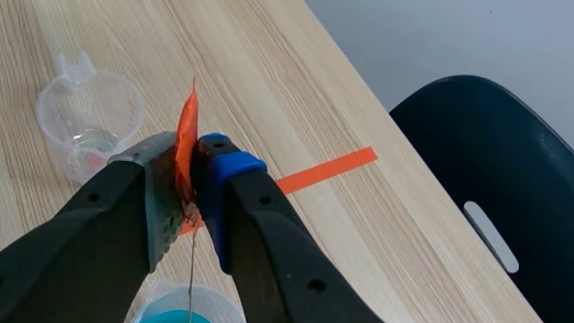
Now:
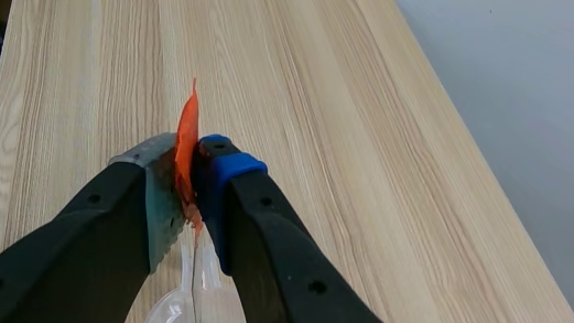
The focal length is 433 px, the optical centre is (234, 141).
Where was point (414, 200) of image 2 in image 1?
[248, 25]
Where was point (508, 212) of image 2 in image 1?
[319, 26]
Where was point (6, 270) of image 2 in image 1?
on the gripper
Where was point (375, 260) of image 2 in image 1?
[223, 69]
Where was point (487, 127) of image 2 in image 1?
out of view
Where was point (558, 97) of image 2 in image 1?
out of view
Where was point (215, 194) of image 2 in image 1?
on the gripper
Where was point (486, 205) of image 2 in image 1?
[302, 24]
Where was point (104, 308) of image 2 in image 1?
on the gripper
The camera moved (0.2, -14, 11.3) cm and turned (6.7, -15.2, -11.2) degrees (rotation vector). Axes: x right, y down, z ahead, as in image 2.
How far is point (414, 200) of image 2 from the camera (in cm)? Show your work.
In image 1: (248, 25)
Lens distortion: small
Corrected for the turn = (248, 25) rotated by (-6.7, 15.2, 11.2) degrees = (383, 90)
Disparity in y = 90 − 200 = -110 px
Pixels from centre = 90 − 141 = -51 px
Depth = (focal length × move down − pixels from centre × move ahead) / disparity = (433 × (-14) − (-51) × 11.3) / (-110) = (-6062 − (-576.3)) / (-110) = -5485.7 / (-110) = 49.9 cm
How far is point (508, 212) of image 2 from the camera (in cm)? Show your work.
In image 1: (319, 26)
Lens distortion: small
Corrected for the turn = (319, 26) rotated by (-6.7, 15.2, 11.2) degrees = (462, 102)
Disparity in y = 102 − 212 = -110 px
Pixels from centre = 102 − 141 = -39 px
Depth = (focal length × move down − pixels from centre × move ahead) / disparity = (433 × (-14) − (-39) × 11.3) / (-110) = (-6062 − (-440.7)) / (-110) = -5621.3 / (-110) = 51.1 cm
